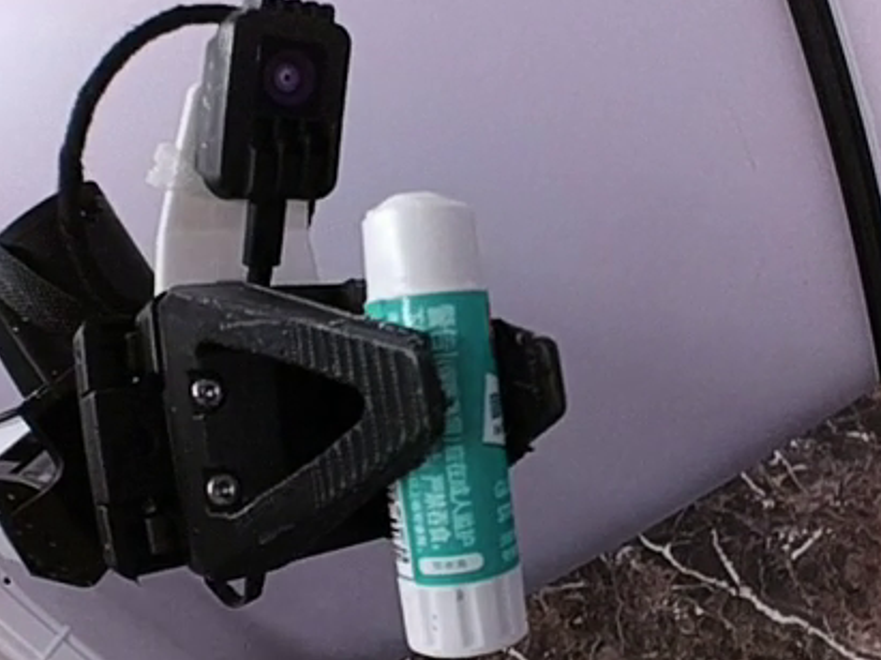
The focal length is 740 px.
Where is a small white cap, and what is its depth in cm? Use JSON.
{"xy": [419, 232], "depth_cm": 12.7}
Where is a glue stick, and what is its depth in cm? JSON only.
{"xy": [461, 583], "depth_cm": 12.6}
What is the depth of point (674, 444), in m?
0.711
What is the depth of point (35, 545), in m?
0.254
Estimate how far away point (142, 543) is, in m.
0.157
